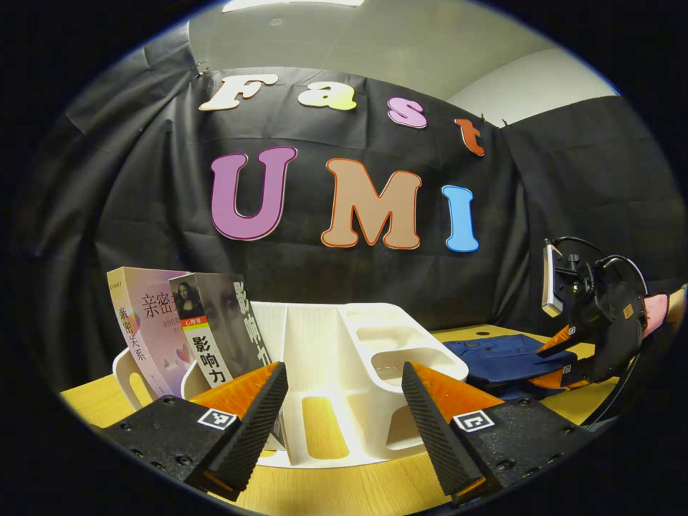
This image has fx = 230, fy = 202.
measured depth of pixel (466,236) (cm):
79
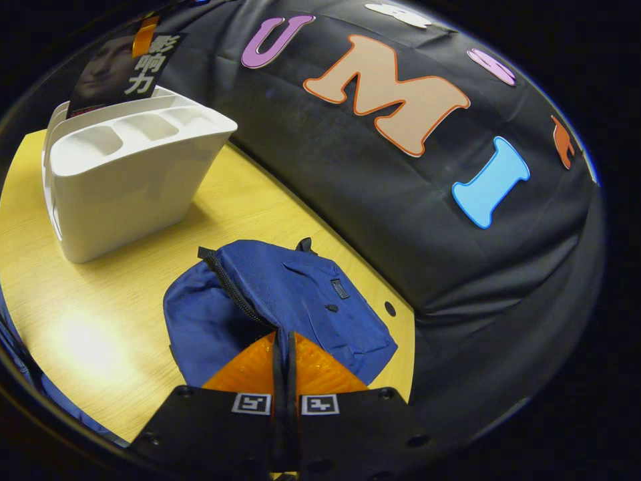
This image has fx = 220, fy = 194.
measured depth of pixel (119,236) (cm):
19
